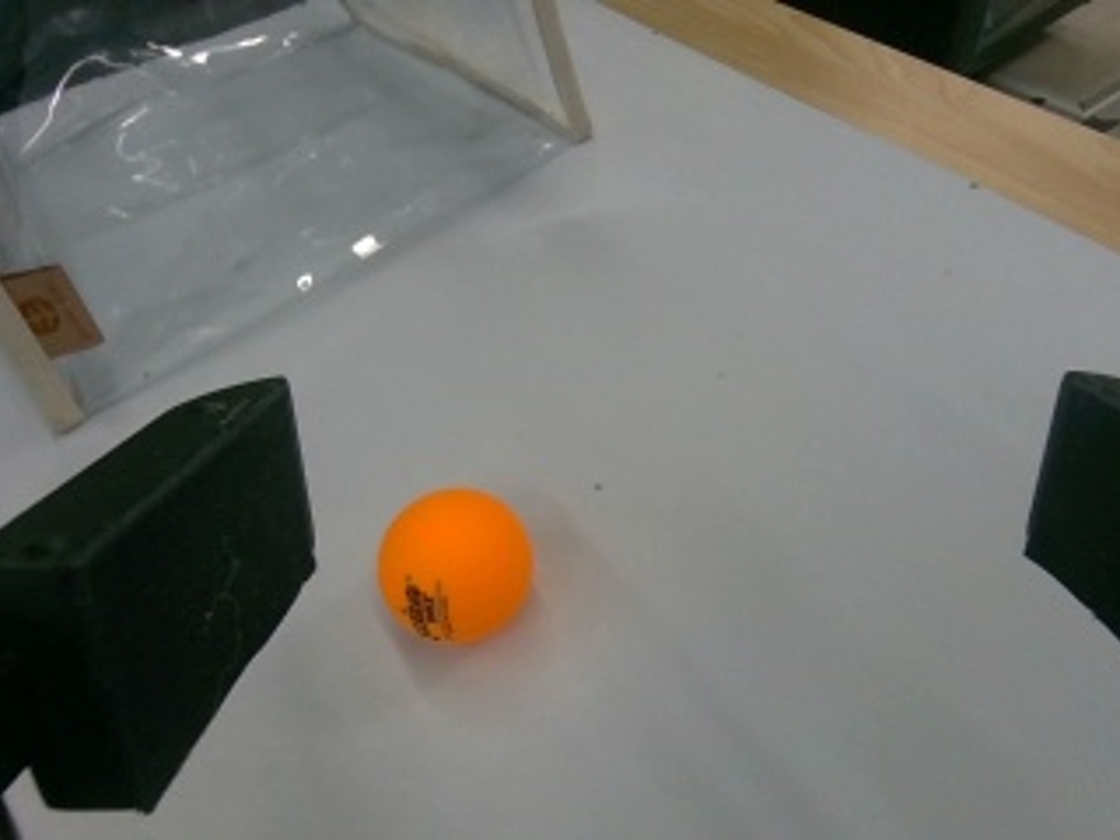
If I'm looking into the lens and want the orange ball moved next to the small tan tag at column 40, row 288, do I move it to my right or left? -> right
Moving your eyes downward from the top of the picture, which do you hit first: the orange ball or the small tan tag at column 40, row 288? -> the small tan tag
Which side of the image centre is crowded by the small tan tag at column 40, row 288, right or left? -> left
